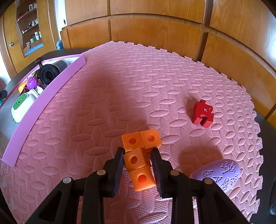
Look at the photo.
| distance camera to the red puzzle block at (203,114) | 147 millimeters |
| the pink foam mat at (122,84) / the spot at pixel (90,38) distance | 489 millimeters |
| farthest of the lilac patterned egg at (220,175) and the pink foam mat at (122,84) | the pink foam mat |
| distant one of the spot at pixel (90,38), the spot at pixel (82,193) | the spot at pixel (90,38) |
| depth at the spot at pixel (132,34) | 376 millimeters |
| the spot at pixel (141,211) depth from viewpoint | 81 millimeters |
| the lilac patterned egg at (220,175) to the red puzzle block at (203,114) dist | 91 millimeters |
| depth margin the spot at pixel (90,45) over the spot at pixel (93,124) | 359 millimeters |
